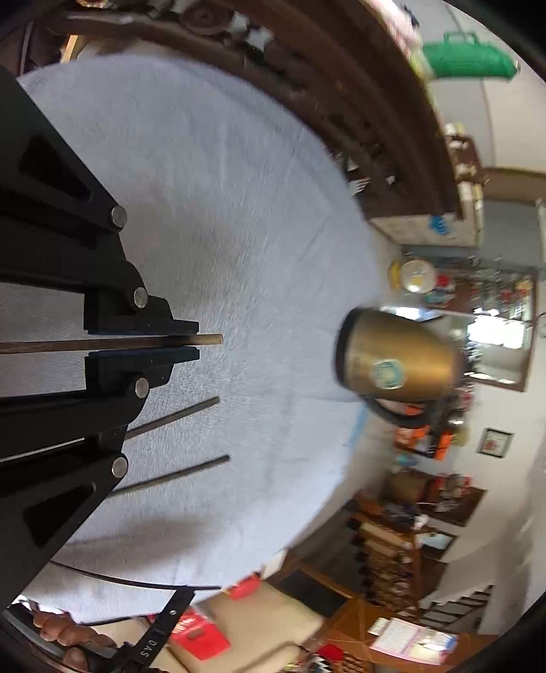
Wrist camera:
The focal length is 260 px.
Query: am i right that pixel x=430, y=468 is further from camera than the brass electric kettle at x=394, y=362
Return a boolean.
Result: true
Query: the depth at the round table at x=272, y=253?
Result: 0.292 m
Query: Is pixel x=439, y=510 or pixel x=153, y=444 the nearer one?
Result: pixel x=153, y=444
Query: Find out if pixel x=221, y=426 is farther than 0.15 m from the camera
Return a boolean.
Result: true
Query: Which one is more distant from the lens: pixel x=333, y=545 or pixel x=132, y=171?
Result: pixel x=333, y=545
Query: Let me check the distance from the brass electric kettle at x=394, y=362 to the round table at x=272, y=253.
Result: 0.239 m
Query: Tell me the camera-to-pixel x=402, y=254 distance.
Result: 2.290 m
